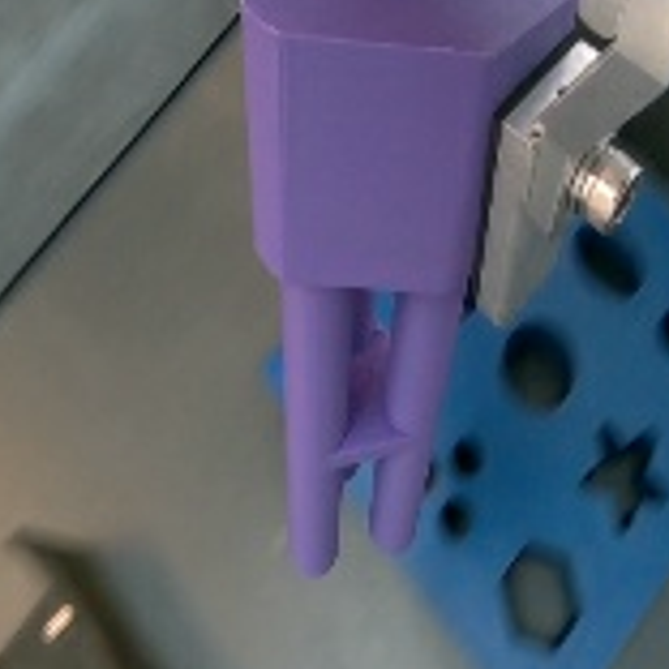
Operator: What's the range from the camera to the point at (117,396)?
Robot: Roughly 19.5 inches from the viewpoint.
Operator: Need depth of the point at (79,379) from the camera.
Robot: It's roughly 19.9 inches from the lens.
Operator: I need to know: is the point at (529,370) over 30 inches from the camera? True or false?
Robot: false
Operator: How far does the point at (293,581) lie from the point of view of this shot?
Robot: Maybe 17.4 inches.
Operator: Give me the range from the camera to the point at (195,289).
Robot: It's roughly 19.8 inches from the lens.
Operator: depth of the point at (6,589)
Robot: Maybe 18.8 inches.
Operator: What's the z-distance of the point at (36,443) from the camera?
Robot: Depth: 19.7 inches.
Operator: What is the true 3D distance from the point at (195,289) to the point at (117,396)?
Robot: The distance is about 3.1 inches.
